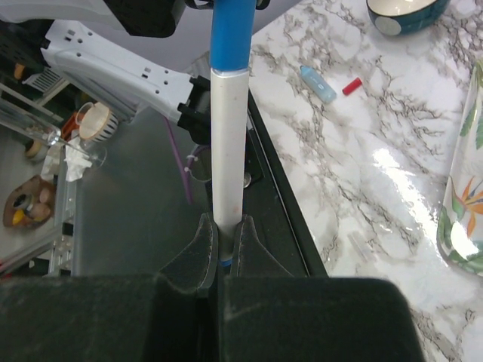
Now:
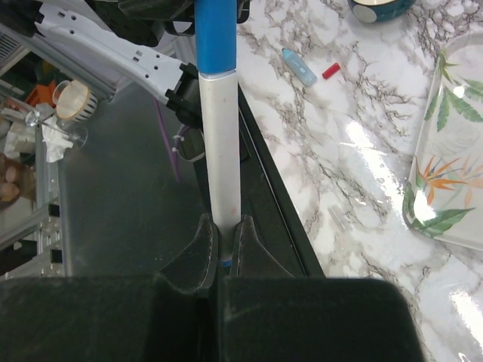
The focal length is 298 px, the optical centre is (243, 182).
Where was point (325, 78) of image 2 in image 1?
[346, 94]
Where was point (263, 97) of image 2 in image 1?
[280, 115]
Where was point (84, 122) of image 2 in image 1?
[104, 142]
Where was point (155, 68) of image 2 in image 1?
[165, 83]
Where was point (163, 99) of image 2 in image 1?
[175, 114]
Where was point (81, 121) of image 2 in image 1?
[101, 141]
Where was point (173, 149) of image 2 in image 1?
[186, 169]
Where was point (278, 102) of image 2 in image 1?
[295, 120]
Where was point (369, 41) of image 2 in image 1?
[394, 55]
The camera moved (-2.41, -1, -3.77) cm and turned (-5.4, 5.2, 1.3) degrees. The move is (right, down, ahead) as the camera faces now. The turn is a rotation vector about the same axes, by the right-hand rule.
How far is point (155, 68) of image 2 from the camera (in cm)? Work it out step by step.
Same point in image 1: (165, 83)
Lens distortion: small
Corrected for the turn = (165, 83) rotated by (5.4, -5.2, -1.3) degrees = (129, 49)
Shift in x = 129 − 155 = -26 px
Pixels from centre = 129 − 243 = -114 px
Depth = (focal length × move right − pixels from centre × move ahead) / shift = (298 × (-2.41) − (-114) × (-3.77)) / (-26) = (-718.18 − 429.78) / (-26) = -1147.96 / (-26) = 44.2 cm
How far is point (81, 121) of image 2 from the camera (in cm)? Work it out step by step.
Same point in image 1: (101, 141)
Lens distortion: small
Corrected for the turn = (101, 141) rotated by (5.4, -5.2, -1.3) degrees = (62, 113)
Shift in x = 62 − 81 = -19 px
Pixels from centre = 62 − 243 = -181 px
Depth = (focal length × move right − pixels from centre × move ahead) / shift = (298 × (-2.41) − (-181) × (-3.77)) / (-19) = (-718.18 − 682.37) / (-19) = -1400.55 / (-19) = 73.7 cm
